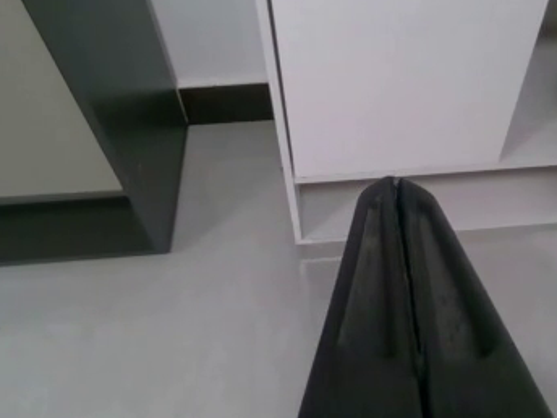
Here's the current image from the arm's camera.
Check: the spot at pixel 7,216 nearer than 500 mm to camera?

no

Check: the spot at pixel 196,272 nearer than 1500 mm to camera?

yes

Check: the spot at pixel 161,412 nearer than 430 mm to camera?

no

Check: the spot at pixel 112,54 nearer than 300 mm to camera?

no

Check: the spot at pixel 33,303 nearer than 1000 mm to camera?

yes

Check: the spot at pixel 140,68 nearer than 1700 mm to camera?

yes

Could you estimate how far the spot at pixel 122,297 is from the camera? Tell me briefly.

Somewhere near 763 mm.

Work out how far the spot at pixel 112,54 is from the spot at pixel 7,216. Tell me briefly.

Just about 333 mm.

